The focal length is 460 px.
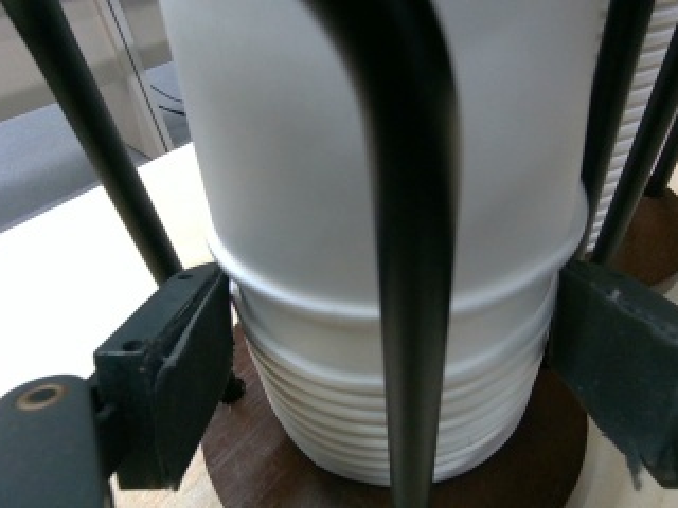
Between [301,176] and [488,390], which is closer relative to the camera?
[301,176]

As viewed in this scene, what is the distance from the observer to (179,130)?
1.739 m

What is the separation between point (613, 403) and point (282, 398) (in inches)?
2.26

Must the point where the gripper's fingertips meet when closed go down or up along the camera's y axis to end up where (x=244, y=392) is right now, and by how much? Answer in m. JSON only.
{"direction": "down", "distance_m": 0.032}

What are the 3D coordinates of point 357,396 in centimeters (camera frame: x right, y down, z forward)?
(0.3, 2.3, 7.4)

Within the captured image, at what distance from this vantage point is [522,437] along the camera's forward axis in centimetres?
11.3

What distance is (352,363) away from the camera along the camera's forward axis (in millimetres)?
70

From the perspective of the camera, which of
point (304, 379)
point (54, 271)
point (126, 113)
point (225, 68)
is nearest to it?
point (225, 68)

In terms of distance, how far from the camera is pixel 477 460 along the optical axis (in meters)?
0.107

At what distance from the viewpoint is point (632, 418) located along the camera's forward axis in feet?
0.224

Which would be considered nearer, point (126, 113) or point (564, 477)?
point (564, 477)

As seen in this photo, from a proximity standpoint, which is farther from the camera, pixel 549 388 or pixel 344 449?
pixel 549 388

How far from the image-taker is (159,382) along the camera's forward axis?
0.210 ft

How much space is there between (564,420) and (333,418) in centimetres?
7.0

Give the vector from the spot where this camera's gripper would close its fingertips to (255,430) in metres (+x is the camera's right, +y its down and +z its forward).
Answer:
(-0.036, 0.040, 0.011)

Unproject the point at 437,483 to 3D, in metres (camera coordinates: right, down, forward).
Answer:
(0.023, 0.054, 0.107)

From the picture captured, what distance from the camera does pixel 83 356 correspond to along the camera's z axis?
0.547 ft

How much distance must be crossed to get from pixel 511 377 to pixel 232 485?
0.244 feet

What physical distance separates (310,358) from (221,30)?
48mm

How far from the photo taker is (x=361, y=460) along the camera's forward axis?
3.61 inches

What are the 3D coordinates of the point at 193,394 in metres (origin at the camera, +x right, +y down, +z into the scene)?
(-0.023, 0.023, 0.075)

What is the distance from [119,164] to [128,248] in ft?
0.480

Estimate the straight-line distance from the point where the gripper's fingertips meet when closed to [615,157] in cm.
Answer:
7.4

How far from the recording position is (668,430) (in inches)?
2.41

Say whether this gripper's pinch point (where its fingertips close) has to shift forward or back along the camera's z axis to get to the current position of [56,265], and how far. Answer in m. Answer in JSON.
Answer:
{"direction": "forward", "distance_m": 0.098}

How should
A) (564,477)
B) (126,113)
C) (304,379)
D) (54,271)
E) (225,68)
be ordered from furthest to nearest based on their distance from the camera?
(126,113)
(54,271)
(564,477)
(304,379)
(225,68)
